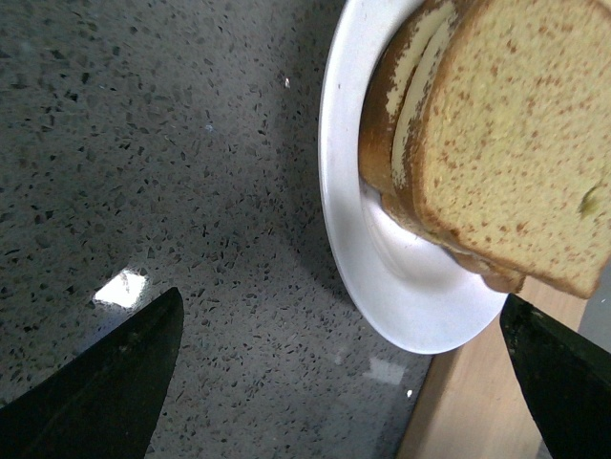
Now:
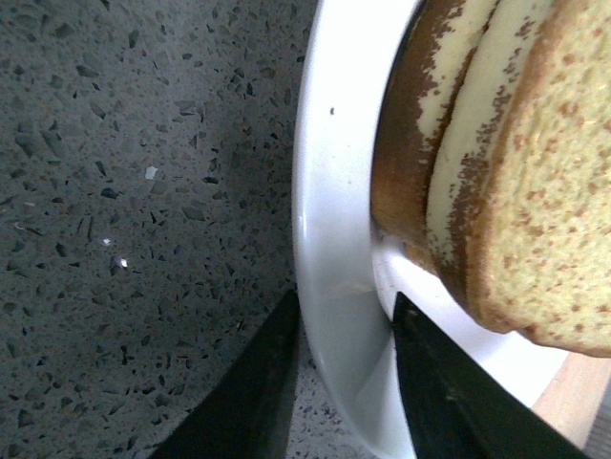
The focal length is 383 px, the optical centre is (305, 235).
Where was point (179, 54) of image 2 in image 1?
[252, 58]
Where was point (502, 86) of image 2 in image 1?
[427, 81]
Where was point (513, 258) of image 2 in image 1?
[439, 181]
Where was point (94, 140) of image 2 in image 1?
[207, 98]
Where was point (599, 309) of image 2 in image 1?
[500, 228]
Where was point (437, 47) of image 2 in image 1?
[397, 64]
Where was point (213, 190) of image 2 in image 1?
[262, 139]
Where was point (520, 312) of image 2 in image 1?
[447, 218]
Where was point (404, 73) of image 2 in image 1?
[377, 79]
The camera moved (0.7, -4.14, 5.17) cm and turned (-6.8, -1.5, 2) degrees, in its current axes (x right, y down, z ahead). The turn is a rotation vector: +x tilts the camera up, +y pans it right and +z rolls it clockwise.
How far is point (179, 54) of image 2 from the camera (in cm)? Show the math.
In image 1: (252, 58)
Lens distortion: small
Corrected for the turn = (252, 58) rotated by (6.8, 1.5, -2) degrees = (252, 2)
Disparity in x = 252 - 179 = 73 px
Pixels from centre = 252 - 305 = -53 px
Depth = (focal length * move right - pixels from centre * move ahead) / disparity = (383 * 0.7 - (-53) * 5.17) / 73 = (268.1 - (-274.01)) / 73 = 542.11 / 73 = 7.4 cm
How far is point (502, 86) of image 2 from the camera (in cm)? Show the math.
In image 1: (427, 81)
Lens distortion: small
Corrected for the turn = (427, 81) rotated by (6.8, 1.5, -2) degrees = (439, 19)
Disparity in y = 19 - 86 = -67 px
Pixels from centre = 19 - 235 = -216 px
Depth = (focal length * move down - pixels from centre * move ahead) / disparity = (383 * (-4.14) - (-216) * 5.17) / (-67) = (-1585.62 - (-1116.72)) / (-67) = -468.9 / (-67) = 7.0 cm
